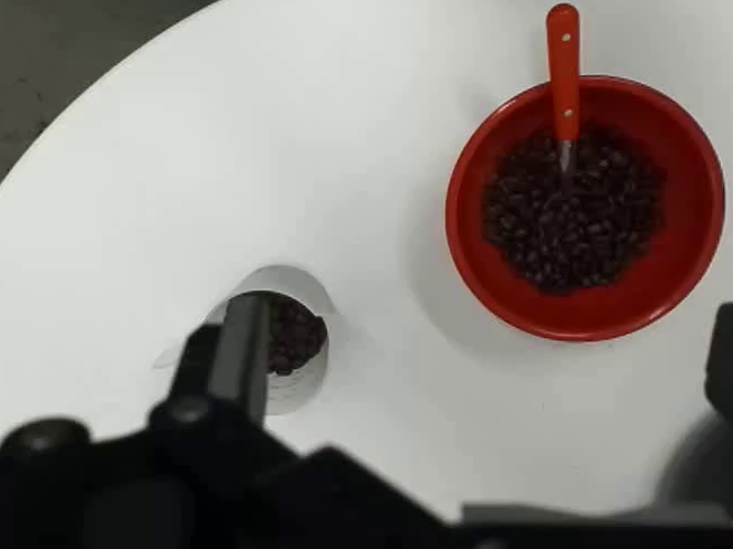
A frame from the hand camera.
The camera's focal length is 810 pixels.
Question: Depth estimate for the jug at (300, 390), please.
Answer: 593 millimeters

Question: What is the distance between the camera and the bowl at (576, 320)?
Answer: 525 millimeters

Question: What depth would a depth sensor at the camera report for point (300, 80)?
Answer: 539 millimeters

